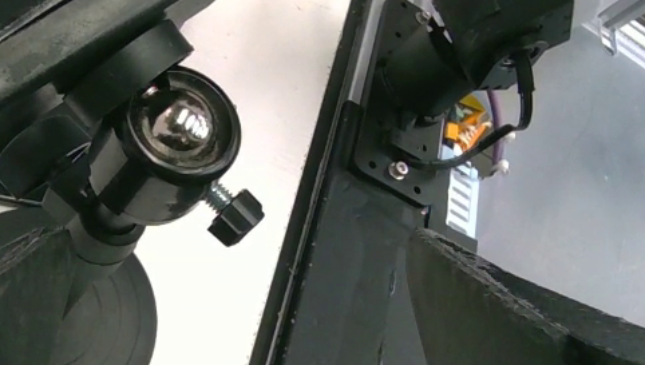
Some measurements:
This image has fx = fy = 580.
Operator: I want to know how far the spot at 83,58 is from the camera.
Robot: Roughly 13.9 centimetres.
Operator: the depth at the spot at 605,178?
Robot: It's about 57.4 centimetres away.
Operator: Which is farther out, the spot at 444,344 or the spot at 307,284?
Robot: Probably the spot at 307,284.
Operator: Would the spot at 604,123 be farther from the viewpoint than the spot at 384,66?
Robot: Yes
